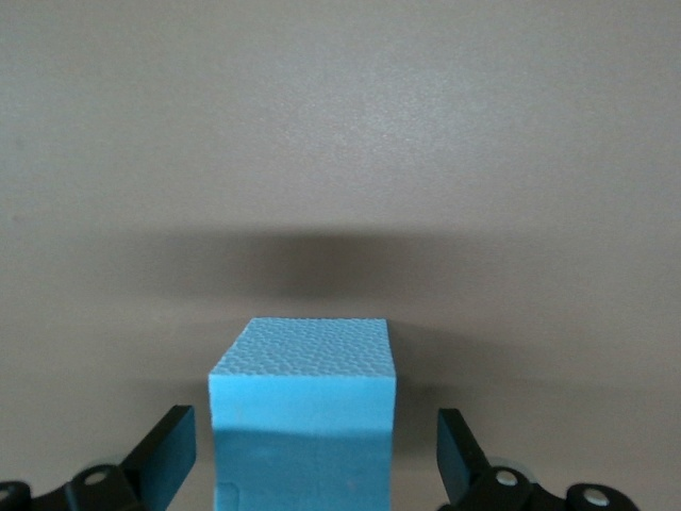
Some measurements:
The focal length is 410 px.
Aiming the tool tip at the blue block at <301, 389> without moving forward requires 0 in left and 1 in up.
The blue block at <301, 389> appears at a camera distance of 5 in.
